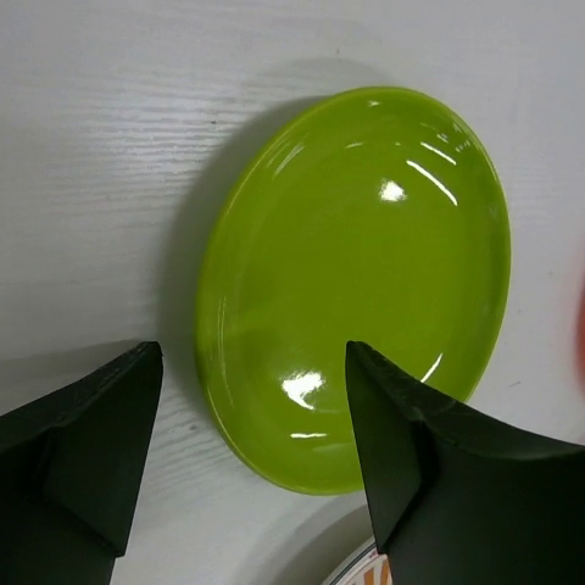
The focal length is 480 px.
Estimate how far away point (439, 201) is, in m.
0.20
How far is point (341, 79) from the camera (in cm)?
16.6
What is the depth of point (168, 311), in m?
0.15
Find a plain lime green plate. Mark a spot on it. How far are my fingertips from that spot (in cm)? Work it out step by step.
Where the fingertips would meet: pixel (249, 351), depth ≈ 14.9 cm
Plain lime green plate: pixel (363, 226), depth ≈ 18.0 cm
Ahead = object depth - fingertip depth = 18.0 - 14.9 = 3.1 cm
Right of the fingertips ≈ 4.2 cm
Down from the fingertips ≈ -4.4 cm
Total distance = √(ahead² + right² + down²) = √(3.1² + 4.2² + (-4.4)²) = 6.8 cm
